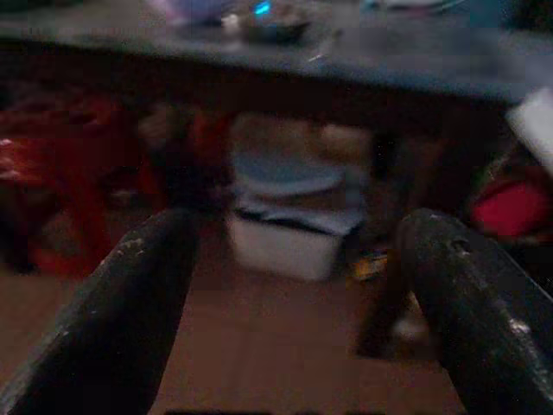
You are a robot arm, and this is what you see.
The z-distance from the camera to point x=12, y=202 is 80.2 centimeters.
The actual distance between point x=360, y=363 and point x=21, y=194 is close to 87.8 centimeters.
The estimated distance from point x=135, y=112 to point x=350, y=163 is 55.7 centimeters.
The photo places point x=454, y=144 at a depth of 46.4 centimeters.
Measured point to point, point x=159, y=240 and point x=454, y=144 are 47.2 centimeters apart.
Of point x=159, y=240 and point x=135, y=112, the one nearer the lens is point x=159, y=240.
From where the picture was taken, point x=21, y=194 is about 80.5 centimeters away.
